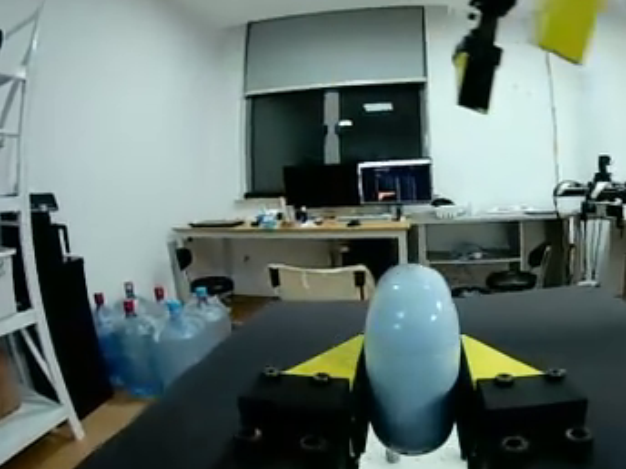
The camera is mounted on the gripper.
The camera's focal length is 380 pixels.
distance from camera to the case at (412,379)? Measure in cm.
8.1cm
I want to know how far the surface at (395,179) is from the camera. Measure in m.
2.693m
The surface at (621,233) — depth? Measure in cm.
160.1cm
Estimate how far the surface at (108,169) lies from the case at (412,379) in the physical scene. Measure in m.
2.388m
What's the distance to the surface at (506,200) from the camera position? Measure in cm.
261.2cm
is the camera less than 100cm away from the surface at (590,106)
Nope
